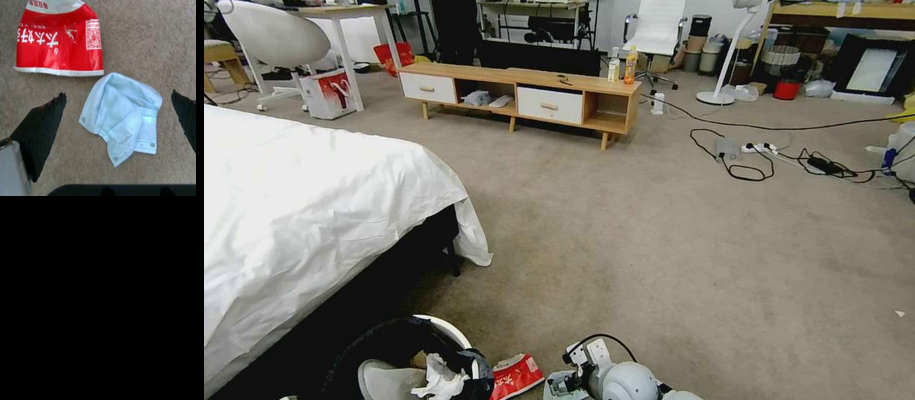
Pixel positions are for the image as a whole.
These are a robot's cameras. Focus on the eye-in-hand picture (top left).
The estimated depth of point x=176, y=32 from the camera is 9.4 inches.
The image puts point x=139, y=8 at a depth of 10.2 inches.
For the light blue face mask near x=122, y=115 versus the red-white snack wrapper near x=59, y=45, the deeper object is the red-white snack wrapper.
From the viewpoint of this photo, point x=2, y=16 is 11.8 inches away.
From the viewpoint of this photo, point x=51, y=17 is 8.6 inches away.
